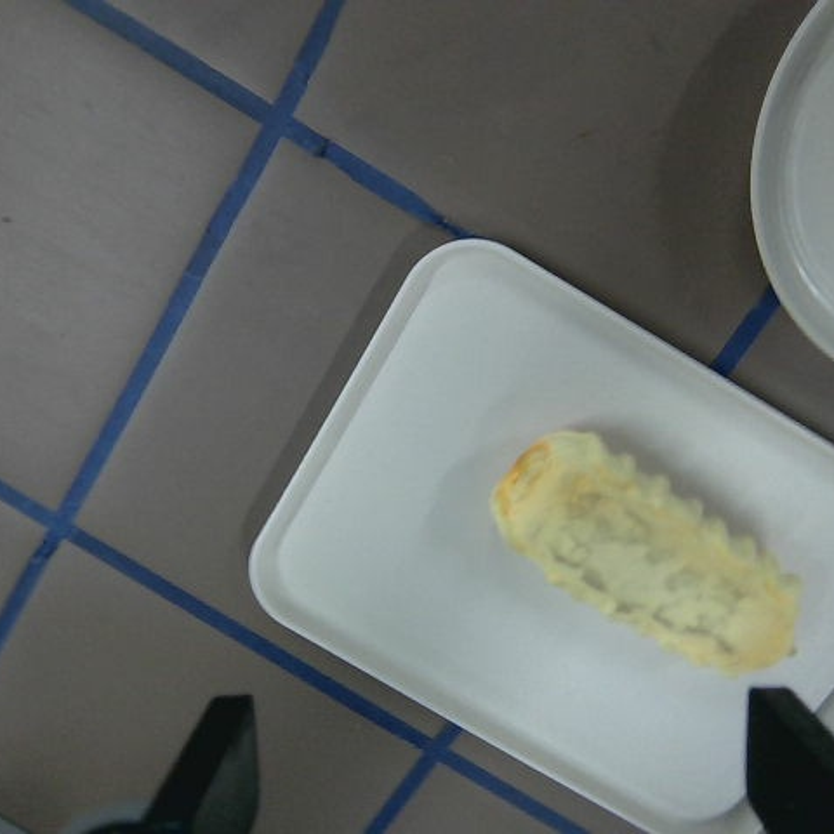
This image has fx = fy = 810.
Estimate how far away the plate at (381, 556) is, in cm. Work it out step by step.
True size ≈ 22.5 cm
Opposite edges: (497, 744), (718, 376)
Size in pixels = √((718 − 497)² + (744 − 376)²) = 429 px
Depth = focal length × true size / size in pixels = 810 × 22.5 / 429 = 42.5 cm
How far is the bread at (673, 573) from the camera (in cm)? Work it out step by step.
True size ≈ 15.5 cm
Opposite edges: (511, 467), (793, 651)
Size in pixels = √((793 − 511)² + (651 − 467)²) = 337 px
Depth = focal length × true size / size in pixels = 810 × 15.5 / 337 = 37.3 cm
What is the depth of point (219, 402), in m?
0.406
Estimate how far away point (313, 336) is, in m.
0.394
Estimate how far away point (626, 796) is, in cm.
43.9
